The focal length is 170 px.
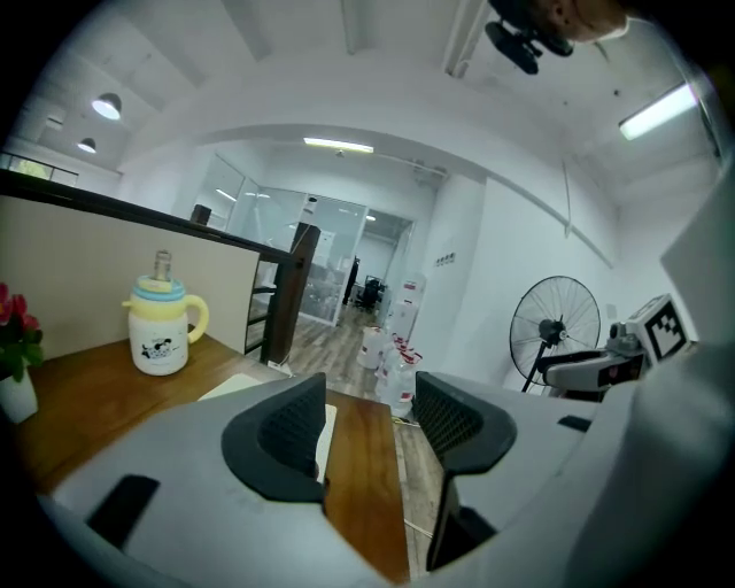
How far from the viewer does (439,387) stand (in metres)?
0.08

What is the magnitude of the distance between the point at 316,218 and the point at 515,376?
12.234 feet

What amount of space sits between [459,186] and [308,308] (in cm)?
313.1

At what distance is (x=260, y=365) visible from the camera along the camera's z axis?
0.35 meters

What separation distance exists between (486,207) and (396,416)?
1814 mm

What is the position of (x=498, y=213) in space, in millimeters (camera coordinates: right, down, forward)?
(1009, -628, 1122)

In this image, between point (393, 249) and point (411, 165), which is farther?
point (393, 249)

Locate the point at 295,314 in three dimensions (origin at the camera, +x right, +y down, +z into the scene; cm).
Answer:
(-60.9, 17.8, 131.0)

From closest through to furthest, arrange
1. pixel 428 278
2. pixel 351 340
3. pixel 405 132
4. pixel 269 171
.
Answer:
pixel 405 132, pixel 428 278, pixel 351 340, pixel 269 171

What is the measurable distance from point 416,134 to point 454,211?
1019 mm

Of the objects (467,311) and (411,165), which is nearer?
(467,311)

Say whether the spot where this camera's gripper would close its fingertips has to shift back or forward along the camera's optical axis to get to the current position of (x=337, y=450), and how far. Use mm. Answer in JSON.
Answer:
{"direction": "forward", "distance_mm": 98}

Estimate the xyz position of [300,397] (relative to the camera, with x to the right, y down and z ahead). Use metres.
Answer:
(-0.033, 0.049, 0.069)

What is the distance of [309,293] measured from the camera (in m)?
3.18

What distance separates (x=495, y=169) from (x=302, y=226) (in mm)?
1621

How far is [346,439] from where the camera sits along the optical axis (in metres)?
0.24

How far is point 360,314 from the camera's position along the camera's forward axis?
4.15 m

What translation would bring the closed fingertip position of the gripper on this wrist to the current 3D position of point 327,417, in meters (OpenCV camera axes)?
(-0.088, 0.176, 0.159)

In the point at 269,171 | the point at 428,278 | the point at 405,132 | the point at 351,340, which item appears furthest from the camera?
the point at 269,171

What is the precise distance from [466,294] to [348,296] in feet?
10.21

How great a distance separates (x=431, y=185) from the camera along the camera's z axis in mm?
2948

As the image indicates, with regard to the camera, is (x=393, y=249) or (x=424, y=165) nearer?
(x=424, y=165)

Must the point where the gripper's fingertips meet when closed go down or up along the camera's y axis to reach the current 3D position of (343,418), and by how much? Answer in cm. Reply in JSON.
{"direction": "down", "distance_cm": 18.7}

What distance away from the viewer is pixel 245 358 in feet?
1.14

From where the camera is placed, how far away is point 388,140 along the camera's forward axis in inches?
44.91

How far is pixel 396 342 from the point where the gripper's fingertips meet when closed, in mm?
1641

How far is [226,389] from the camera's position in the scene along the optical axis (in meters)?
0.22
